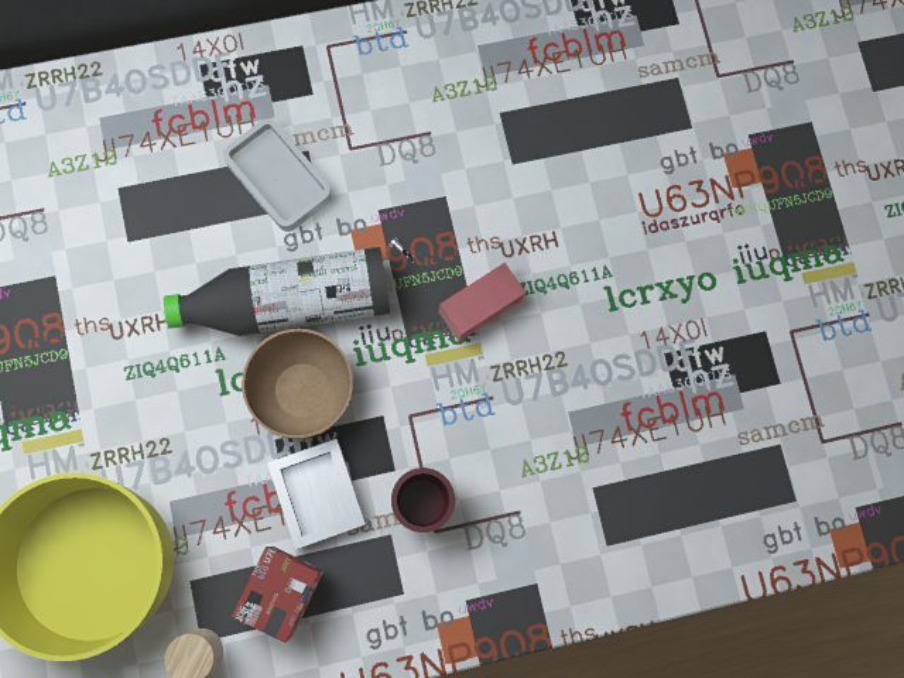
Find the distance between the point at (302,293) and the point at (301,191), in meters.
0.125 metres
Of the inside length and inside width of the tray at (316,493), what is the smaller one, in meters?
0.047 metres
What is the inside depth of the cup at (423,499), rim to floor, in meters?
0.060 metres
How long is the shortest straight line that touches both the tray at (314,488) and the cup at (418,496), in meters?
0.028 metres
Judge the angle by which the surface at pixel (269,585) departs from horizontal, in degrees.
0°
